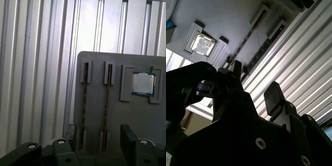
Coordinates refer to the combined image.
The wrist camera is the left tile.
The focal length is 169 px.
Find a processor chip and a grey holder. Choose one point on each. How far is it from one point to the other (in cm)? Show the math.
Processor chip: at (142, 83), depth ≈ 26.3 cm
Grey holder: at (141, 119), depth ≈ 27.4 cm
Difference across the image ≈ 6.0 cm
Depth difference = 27.4 − 26.3 = 1.1 cm
Straight-line distance = √(difference across the image² + depth difference²) = √(6.0² + 1.1²) = 6.1 cm
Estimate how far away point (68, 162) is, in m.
0.084
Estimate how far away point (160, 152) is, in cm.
10.7
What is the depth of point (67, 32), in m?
0.278
